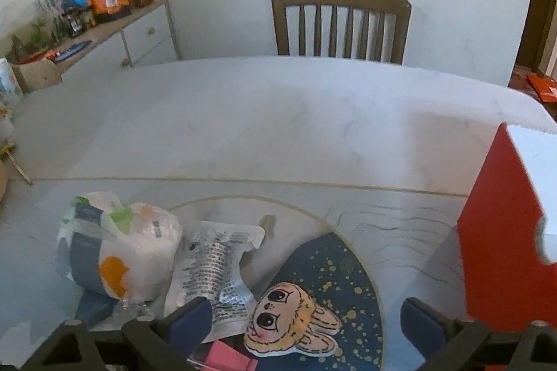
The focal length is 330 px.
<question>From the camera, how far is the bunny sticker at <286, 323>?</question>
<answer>19 cm from the camera.</answer>
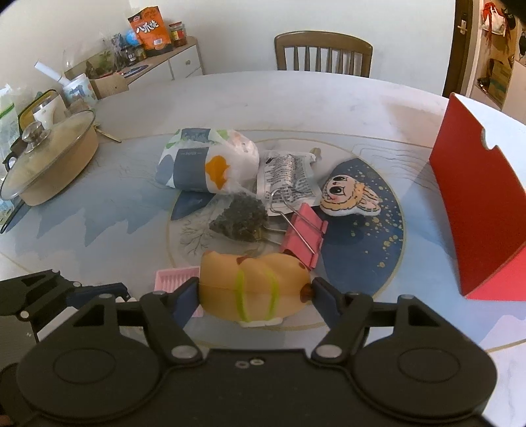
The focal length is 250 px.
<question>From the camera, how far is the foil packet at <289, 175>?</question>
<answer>25 cm from the camera.</answer>
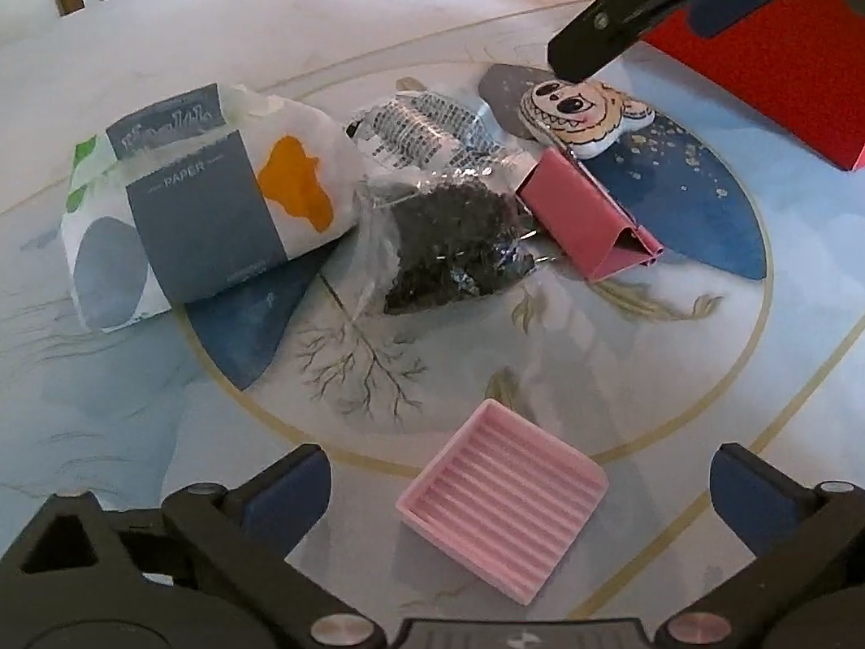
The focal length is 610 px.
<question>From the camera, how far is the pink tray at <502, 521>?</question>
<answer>15 cm from the camera.</answer>
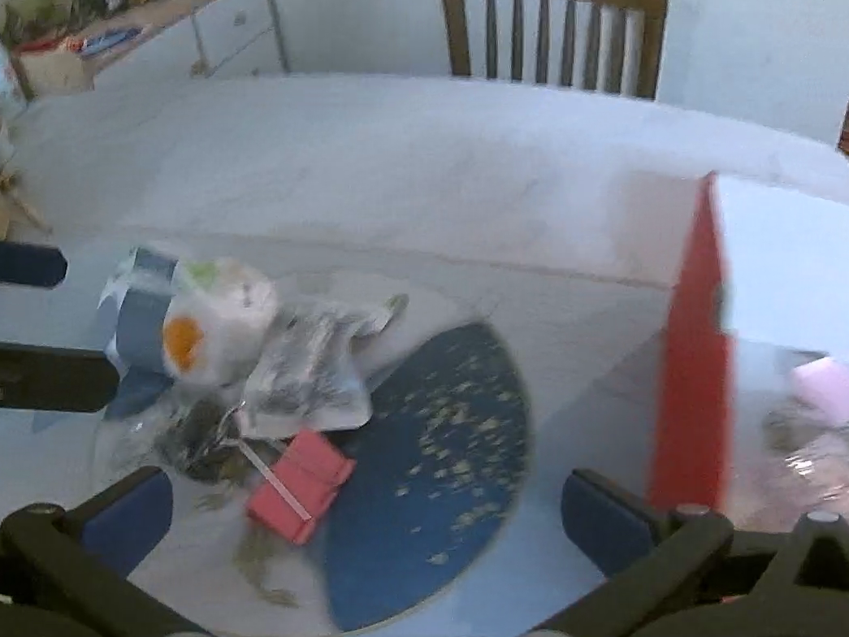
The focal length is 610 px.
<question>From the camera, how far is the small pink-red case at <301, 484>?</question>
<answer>28 cm from the camera.</answer>
